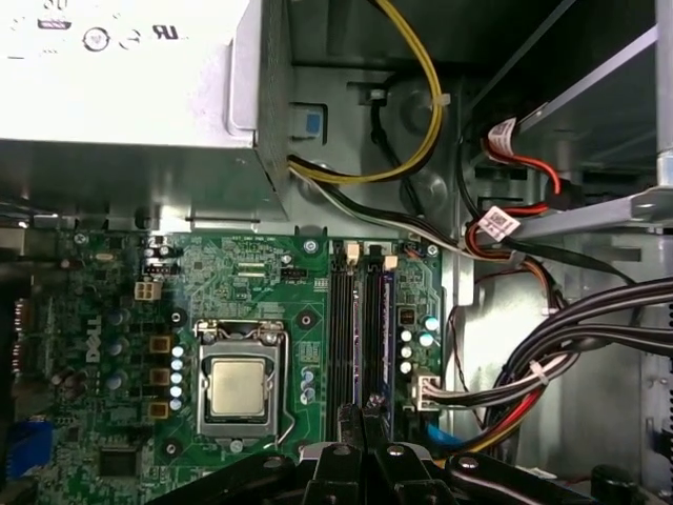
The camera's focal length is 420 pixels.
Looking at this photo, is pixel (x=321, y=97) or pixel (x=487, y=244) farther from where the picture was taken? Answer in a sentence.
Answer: Out of pixel (x=321, y=97) and pixel (x=487, y=244), the one further from the camera is pixel (x=321, y=97).
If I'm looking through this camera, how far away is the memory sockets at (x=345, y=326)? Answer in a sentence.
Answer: Along the camera's viewing axis, the memory sockets at (x=345, y=326) are 0.239 m out.
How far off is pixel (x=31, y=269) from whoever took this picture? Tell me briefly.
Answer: Pixel (x=31, y=269) is at a depth of 0.213 m.
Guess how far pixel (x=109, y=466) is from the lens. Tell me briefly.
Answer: The depth of pixel (x=109, y=466) is 0.232 m.
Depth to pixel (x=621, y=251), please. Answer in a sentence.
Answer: The distance from the camera to pixel (x=621, y=251) comes out to 0.213 m.
